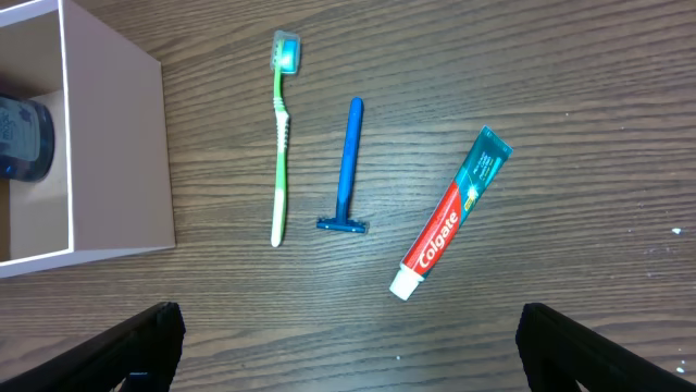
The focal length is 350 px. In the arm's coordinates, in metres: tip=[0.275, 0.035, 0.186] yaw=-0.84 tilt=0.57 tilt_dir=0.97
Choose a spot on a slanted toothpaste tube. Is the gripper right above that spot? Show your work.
Slanted toothpaste tube: pixel (489, 152)
Spot straight below the gripper: (382, 266)
Offset right in the picture: about 0.084 m
Offset up in the picture: about 0.088 m
Picture right, in the arm's axes = (cos(yaw), sin(yaw)) = (cos(-0.84), sin(-0.84)) = (0.667, -0.745)
Picture up, in the arm's axes = (-sin(yaw), cos(yaw)) = (0.745, 0.667)
Move = offset right * picture right + offset up * picture up = 0.084 * (0.667, -0.745) + 0.088 * (0.745, 0.667) = (0.122, -0.004) m
New position = tip + move = (0.275, 0.035) + (0.122, -0.004) = (0.397, 0.031) m
Length of the move = sqrt(0.122^2 + (-0.004)^2) = 0.122 m
Lined up (within 0.02 m)? 0.122 >= 0.02, so no
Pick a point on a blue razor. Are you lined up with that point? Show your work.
Blue razor: pixel (339, 223)
Spot straight below the gripper: (382, 266)
Offset right in the picture: about -0.034 m
Offset up in the picture: about 0.034 m
Picture right, in the arm's axes = (cos(yaw), sin(yaw)) = (cos(-0.84), sin(-0.84)) = (0.667, -0.745)
Picture up, in the arm's axes = (-sin(yaw), cos(yaw)) = (0.745, 0.667)
Move = offset right * picture right + offset up * picture up = -0.034 * (0.667, -0.745) + 0.034 * (0.745, 0.667) = (0.003, 0.048) m
New position = tip + move = (0.275, 0.035) + (0.003, 0.048) = (0.278, 0.083) m
Length of the move = sqrt(0.003^2 + 0.048^2) = 0.048 m
Lined up (within 0.02 m)? 0.048 >= 0.02, so no
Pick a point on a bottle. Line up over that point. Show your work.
Bottle: pixel (27, 137)
Spot straight below the gripper: (382, 266)
Offset right in the picture: about -0.328 m
Offset up in the picture: about 0.112 m
Picture right, in the arm's axes = (cos(yaw), sin(yaw)) = (cos(-0.84), sin(-0.84)) = (0.667, -0.745)
Picture up, in the arm's axes = (-sin(yaw), cos(yaw)) = (0.745, 0.667)
Move = offset right * picture right + offset up * picture up = -0.328 * (0.667, -0.745) + 0.112 * (0.745, 0.667) = (-0.135, 0.319) m
New position = tip + move = (0.275, 0.035) + (-0.135, 0.319) = (0.140, 0.354) m
Length of the move = sqrt((-0.135)^2 + 0.319^2) = 0.346 m
Lined up already (within 0.02 m)? 0.346 >= 0.02, so no
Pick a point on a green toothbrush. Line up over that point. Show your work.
Green toothbrush: pixel (286, 39)
Spot straight below the gripper: (382, 266)
Offset right in the picture: about -0.084 m
Offset up in the picture: about 0.198 m
Picture right, in the arm's axes = (cos(yaw), sin(yaw)) = (cos(-0.84), sin(-0.84)) = (0.667, -0.745)
Picture up, in the arm's axes = (-sin(yaw), cos(yaw)) = (0.745, 0.667)
Move = offset right * picture right + offset up * picture up = -0.084 * (0.667, -0.745) + 0.198 * (0.745, 0.667) = (0.091, 0.195) m
New position = tip + move = (0.275, 0.035) + (0.091, 0.195) = (0.366, 0.230) m
Length of the move = sqrt(0.091^2 + 0.195^2) = 0.215 m
Lined up already (within 0.02 m)? 0.215 >= 0.02, so no
